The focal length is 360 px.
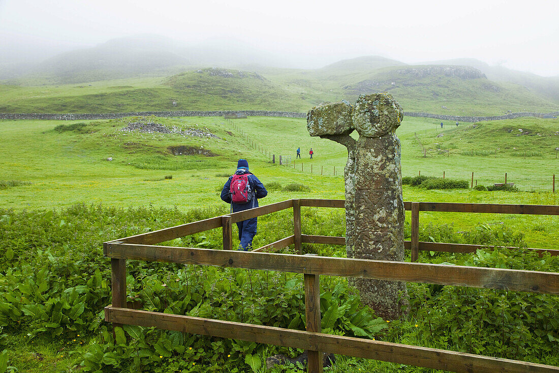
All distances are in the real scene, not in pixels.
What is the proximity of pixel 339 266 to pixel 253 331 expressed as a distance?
125cm

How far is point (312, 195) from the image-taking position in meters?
22.9

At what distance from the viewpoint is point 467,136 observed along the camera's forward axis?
61438 millimetres

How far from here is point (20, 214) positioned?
509 inches

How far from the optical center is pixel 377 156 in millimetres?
5734

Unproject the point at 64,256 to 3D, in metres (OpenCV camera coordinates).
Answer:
(-4.42, 1.43, 7.49)

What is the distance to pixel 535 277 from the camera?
3.05 meters

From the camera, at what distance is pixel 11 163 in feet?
138

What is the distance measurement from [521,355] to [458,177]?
31.0 metres

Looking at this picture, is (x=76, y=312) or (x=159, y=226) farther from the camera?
(x=159, y=226)

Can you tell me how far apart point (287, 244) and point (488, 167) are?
124ft

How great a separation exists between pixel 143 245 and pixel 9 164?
1864 inches

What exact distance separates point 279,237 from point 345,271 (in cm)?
723

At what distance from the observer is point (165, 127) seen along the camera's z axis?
217 ft

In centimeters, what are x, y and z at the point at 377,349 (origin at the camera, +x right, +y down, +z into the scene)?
(96, 159, 356)

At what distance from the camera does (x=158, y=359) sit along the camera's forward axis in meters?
4.38

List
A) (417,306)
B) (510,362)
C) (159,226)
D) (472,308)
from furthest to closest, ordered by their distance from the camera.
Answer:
1. (159,226)
2. (417,306)
3. (472,308)
4. (510,362)

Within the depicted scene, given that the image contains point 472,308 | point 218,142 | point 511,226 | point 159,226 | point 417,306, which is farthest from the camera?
point 218,142

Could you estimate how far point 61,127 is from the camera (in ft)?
213

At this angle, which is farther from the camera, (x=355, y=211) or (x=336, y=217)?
(x=336, y=217)

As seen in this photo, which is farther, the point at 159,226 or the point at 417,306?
the point at 159,226

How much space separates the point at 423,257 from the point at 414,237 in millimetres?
1189

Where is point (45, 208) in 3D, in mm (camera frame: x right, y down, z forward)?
(-11522, 1101, 17891)
